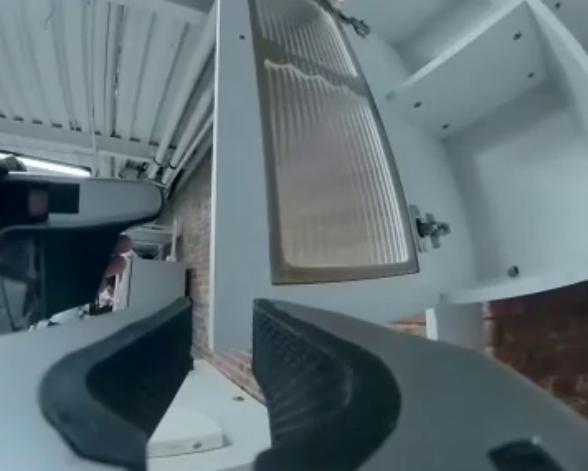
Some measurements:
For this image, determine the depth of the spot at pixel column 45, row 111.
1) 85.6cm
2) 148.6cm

2

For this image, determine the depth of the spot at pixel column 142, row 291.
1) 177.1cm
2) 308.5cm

1

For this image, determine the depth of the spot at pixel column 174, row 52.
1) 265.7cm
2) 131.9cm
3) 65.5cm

2

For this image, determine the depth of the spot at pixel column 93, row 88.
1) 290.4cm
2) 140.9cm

2

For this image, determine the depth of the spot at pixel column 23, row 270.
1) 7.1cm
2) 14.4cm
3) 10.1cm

3

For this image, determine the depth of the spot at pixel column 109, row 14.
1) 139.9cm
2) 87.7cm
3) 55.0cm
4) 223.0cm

2

